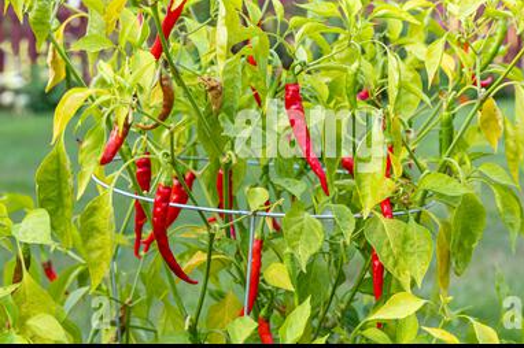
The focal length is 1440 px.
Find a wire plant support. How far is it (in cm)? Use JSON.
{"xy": [246, 215], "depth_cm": 125.1}
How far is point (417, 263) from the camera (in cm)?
120.9
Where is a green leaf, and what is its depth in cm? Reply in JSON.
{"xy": [56, 192], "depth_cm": 119.0}
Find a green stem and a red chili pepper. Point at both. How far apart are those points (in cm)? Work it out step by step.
Green stem: pixel (180, 78), depth: about 120.5 cm
Red chili pepper: pixel (303, 132), depth: about 123.6 cm
Gap in the image plane: about 11.2 cm
Depth gap = 123.6 - 120.5 = 3.1 cm
Straight-line distance = sqrt(gap in the image plane^2 + depth gap^2) = sqrt(11.2^2 + 3.1^2) = 11.6 cm
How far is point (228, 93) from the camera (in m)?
1.213
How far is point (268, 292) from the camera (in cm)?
136.7
